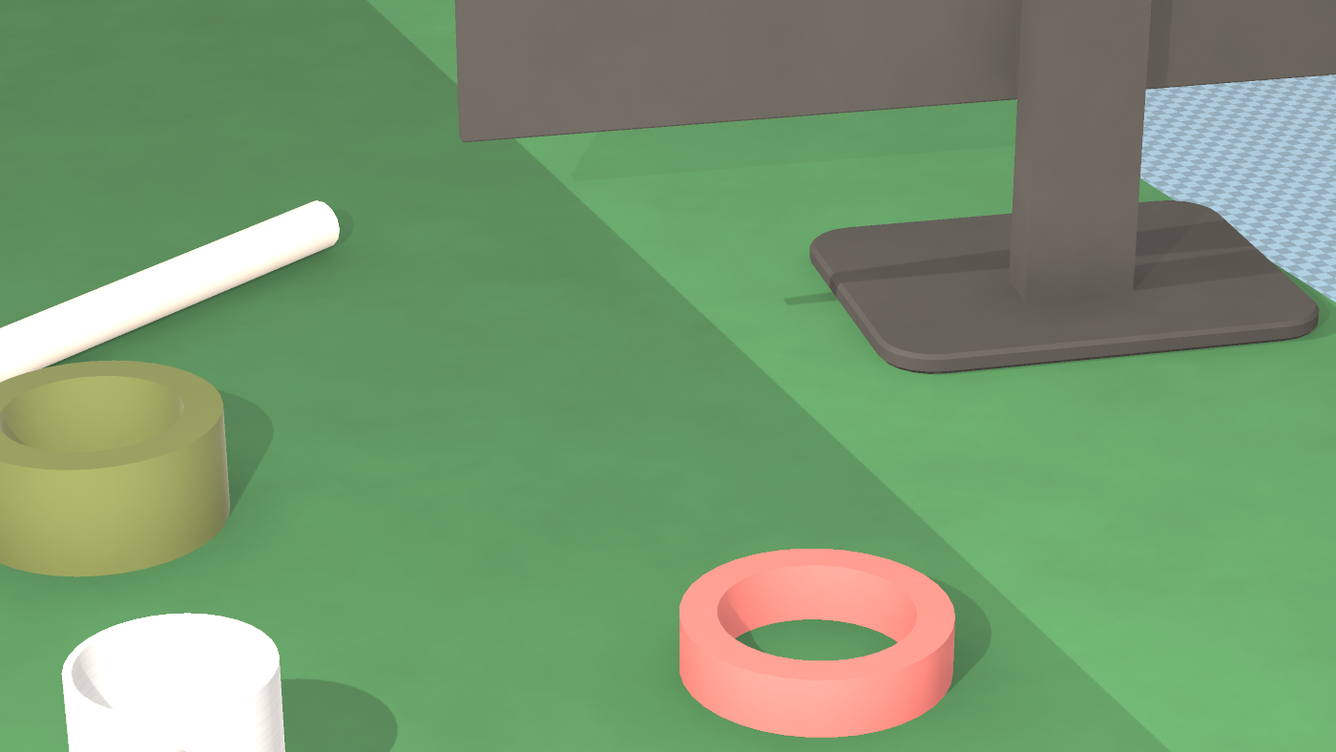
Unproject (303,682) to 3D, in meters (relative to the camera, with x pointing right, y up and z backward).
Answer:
(-0.138, -0.116, -1.155)

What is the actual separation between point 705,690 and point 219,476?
0.821 feet

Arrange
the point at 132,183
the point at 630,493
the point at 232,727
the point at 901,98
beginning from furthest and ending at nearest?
the point at 132,183, the point at 901,98, the point at 630,493, the point at 232,727

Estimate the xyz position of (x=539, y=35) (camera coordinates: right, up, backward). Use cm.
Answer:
(-5.9, 15.5, -139.0)

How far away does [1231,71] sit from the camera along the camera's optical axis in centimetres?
147.6

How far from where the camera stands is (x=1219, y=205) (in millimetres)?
3611

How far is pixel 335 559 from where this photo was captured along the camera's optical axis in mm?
1247

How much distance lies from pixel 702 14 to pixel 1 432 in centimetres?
38.0

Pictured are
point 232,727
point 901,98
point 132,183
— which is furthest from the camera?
point 132,183

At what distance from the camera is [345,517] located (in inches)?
50.48

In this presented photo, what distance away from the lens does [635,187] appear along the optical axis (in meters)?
1.643

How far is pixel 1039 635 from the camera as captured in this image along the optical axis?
1.188 metres

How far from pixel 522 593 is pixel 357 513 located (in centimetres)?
10.2

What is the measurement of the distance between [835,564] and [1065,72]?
1.123 ft

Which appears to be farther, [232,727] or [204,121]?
[204,121]

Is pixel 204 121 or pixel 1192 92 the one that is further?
pixel 1192 92

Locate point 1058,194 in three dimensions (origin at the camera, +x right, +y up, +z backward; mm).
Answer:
(186, 87, -1452)

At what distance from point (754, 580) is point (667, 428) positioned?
19.1cm

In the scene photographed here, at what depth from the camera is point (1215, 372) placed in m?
1.417

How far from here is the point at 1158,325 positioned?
1.442 meters

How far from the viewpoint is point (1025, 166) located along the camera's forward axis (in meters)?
1.452

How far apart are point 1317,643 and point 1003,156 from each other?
557mm

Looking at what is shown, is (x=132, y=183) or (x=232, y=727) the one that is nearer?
(x=232, y=727)
